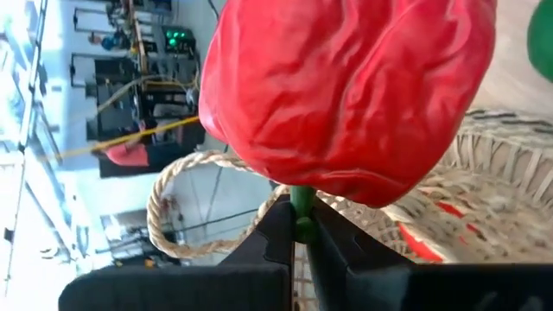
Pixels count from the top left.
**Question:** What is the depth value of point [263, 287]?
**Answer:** 35 mm from the camera.

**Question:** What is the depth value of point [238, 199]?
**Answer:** 3521 mm from the camera.

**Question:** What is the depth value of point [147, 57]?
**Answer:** 4387 mm from the camera.

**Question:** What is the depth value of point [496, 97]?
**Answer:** 271 mm from the camera.

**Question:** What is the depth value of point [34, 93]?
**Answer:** 4223 mm from the camera.

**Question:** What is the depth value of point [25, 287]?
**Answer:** 4125 mm from the camera.

